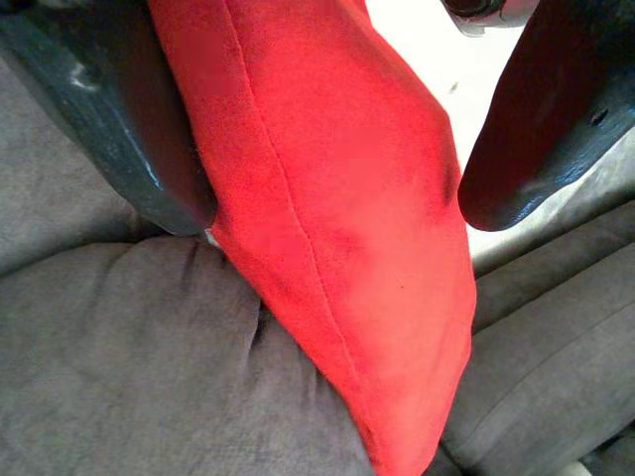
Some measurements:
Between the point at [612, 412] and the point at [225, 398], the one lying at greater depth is the point at [612, 412].
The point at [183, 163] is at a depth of 8 centimeters.
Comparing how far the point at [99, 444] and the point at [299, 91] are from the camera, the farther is the point at [99, 444].
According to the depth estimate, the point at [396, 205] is 10 centimeters from the camera.
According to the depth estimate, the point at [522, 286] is 96 centimeters from the camera.
